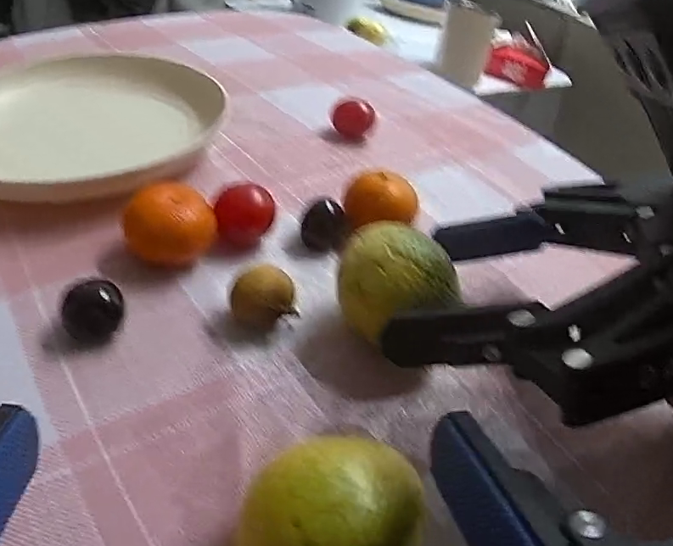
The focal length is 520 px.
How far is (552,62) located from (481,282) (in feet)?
3.789

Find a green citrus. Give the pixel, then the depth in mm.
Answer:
(395, 277), 189 mm

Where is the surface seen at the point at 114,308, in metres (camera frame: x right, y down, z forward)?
(-0.082, 0.013, 0.181)

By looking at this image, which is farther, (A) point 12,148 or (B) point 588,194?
(A) point 12,148

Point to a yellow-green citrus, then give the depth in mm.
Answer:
(328, 520), 110 mm

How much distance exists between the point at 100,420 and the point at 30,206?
14.2 centimetres

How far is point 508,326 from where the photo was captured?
0.153 m

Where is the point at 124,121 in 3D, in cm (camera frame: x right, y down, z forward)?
(-13.9, -10.2, 31.7)

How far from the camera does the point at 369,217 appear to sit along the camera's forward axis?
25.5 cm

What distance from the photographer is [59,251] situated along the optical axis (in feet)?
0.716

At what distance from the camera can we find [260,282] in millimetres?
197

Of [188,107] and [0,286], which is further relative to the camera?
[188,107]

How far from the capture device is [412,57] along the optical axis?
87.5 centimetres

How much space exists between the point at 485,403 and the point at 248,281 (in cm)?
10.8

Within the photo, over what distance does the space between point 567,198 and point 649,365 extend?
11.6 cm

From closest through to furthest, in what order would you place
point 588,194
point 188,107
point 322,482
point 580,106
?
1. point 322,482
2. point 588,194
3. point 188,107
4. point 580,106

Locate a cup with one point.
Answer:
(466, 41)

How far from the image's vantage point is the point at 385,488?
118 millimetres

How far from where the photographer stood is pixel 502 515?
0.278 feet

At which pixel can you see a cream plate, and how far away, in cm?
(75, 128), 30.0 cm

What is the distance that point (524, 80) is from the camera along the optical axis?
34.55 inches
